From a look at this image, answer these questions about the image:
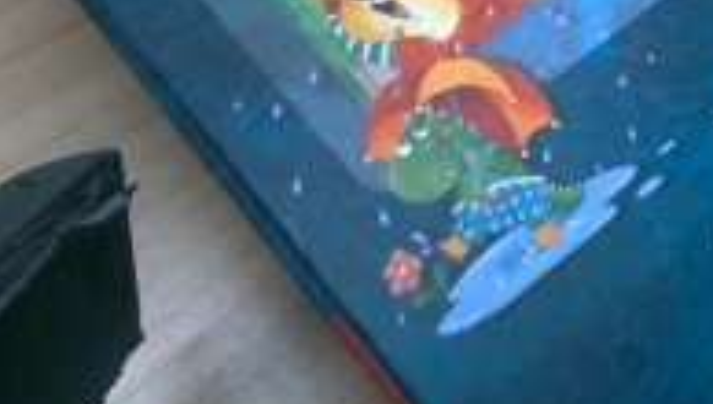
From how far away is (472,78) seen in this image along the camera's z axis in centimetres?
9.8

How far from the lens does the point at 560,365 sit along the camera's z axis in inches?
3.34

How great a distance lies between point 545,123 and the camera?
96 mm

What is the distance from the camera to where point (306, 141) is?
0.095m

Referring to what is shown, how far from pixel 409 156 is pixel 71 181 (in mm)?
37

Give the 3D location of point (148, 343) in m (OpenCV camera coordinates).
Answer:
(-0.033, 0.022, 0.132)

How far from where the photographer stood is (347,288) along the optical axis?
0.088 m

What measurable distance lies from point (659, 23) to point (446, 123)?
33 millimetres

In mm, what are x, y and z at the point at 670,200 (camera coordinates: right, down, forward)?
(37, 0, 92)

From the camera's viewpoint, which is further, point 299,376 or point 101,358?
point 299,376

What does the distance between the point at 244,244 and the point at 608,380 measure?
72 mm

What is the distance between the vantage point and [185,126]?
0.100 meters

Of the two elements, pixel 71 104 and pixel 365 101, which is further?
pixel 71 104

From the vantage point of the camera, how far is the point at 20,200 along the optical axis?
3.08 inches

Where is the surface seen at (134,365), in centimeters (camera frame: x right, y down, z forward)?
(-3.4, 2.5, 13.1)

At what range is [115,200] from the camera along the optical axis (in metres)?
0.086

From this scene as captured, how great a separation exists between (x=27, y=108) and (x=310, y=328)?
65mm

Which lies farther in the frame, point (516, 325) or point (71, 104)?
point (71, 104)

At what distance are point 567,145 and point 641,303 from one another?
20mm

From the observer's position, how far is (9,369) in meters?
0.068

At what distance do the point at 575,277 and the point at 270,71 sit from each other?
44 mm
